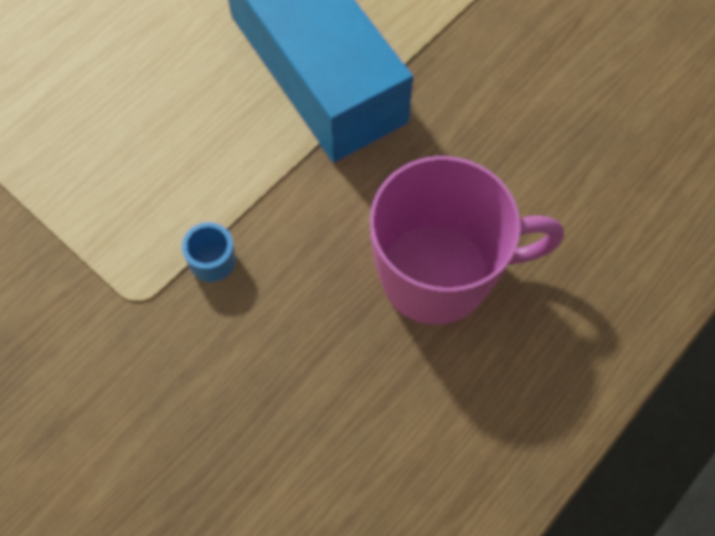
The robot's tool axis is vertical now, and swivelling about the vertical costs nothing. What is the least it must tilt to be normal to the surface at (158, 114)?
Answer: about 0°
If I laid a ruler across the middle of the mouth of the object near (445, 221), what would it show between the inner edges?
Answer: about 83 mm
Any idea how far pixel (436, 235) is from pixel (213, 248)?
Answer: about 147 mm
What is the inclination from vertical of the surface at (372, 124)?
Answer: about 0°
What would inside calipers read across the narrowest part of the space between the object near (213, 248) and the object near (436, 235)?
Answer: about 90 mm
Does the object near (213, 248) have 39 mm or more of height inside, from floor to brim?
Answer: nope
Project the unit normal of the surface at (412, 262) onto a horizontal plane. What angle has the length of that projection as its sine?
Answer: about 0°
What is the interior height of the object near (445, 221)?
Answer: about 74 mm
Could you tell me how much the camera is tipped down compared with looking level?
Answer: about 66°
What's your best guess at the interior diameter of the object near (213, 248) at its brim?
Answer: about 26 mm
